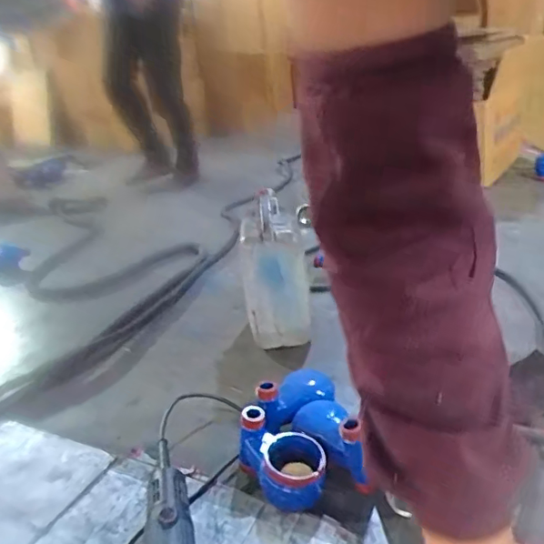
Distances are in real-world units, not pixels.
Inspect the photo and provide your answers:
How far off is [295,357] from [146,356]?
296mm

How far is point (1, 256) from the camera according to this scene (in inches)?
54.61

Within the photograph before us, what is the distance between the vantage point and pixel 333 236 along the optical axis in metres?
0.264

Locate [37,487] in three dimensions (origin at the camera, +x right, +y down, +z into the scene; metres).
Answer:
(-0.331, 0.304, 0.729)

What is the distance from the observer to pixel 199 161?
2464 mm

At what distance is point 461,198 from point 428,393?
0.102 m

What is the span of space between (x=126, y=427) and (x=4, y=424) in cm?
20.7

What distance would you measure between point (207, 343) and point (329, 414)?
1.297 feet

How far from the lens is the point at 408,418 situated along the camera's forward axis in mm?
277

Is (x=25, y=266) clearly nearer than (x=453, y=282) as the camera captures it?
No

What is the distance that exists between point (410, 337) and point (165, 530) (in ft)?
1.400

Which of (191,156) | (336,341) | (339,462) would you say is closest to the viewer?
(339,462)

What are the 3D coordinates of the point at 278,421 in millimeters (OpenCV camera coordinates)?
(10, 214, 736)

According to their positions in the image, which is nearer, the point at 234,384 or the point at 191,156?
the point at 234,384

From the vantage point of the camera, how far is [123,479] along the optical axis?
0.732m

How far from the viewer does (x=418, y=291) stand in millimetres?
259

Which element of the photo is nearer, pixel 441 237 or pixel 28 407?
pixel 441 237

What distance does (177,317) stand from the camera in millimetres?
1108

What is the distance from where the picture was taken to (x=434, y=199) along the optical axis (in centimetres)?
25.3

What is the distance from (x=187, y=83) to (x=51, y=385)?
6.135 feet

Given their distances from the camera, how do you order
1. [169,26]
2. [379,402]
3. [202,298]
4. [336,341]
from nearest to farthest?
[379,402] < [336,341] < [202,298] < [169,26]

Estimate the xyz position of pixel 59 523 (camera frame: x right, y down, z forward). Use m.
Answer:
(-0.281, 0.333, 0.682)

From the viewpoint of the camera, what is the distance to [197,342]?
1.059 metres
